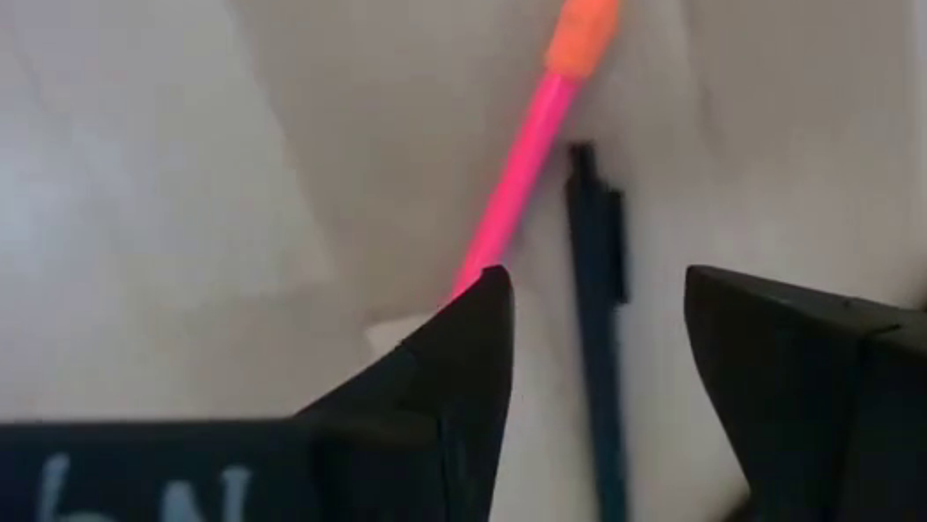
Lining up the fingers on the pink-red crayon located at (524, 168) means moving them 2 cm left and 2 cm up.
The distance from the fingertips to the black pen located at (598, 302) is 3 cm.
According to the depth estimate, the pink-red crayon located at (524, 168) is 13 cm from the camera.
